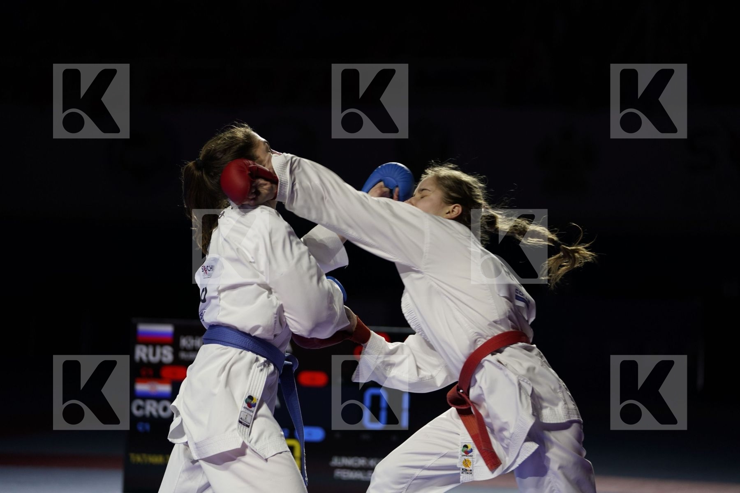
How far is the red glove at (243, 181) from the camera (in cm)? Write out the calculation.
Endpoints: (228, 198), (274, 173)
True span ≈ 14.8 cm
Span in the image = sqrt((274 - 228)^2 + (198 - 173)^2) = 52 px
Focal length ≈ 3100 px
Distance = focal length * true span / span in the image = 3100 * 14.8 / 52 = 882.3 cm
